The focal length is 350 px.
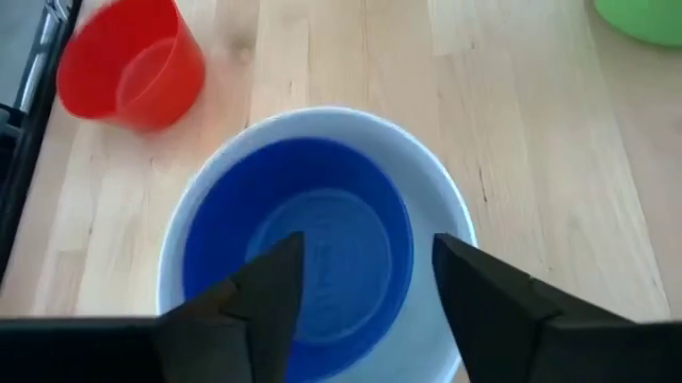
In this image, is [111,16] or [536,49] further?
[111,16]

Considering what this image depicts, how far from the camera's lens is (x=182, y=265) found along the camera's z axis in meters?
0.184

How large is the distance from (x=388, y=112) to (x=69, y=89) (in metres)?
0.258

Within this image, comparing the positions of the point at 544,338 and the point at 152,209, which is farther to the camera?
the point at 152,209

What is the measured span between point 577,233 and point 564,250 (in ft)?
0.038

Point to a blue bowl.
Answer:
(304,239)

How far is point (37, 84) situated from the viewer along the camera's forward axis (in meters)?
0.352

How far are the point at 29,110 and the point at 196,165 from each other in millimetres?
218

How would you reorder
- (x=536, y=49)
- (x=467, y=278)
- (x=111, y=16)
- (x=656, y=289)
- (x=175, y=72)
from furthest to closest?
1. (x=111, y=16)
2. (x=175, y=72)
3. (x=536, y=49)
4. (x=656, y=289)
5. (x=467, y=278)

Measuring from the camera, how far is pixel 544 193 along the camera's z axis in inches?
7.60

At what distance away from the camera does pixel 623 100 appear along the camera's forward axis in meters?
0.195

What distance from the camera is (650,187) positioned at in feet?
0.587

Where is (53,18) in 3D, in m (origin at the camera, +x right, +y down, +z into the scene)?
(-0.320, -0.193, 0.383)

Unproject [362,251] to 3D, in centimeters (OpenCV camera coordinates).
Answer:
(1.4, 3.5, 20.3)

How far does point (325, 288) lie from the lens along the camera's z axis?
203 mm

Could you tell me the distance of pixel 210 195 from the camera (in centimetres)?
18.8

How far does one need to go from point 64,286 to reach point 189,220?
174mm

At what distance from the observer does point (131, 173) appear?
288mm
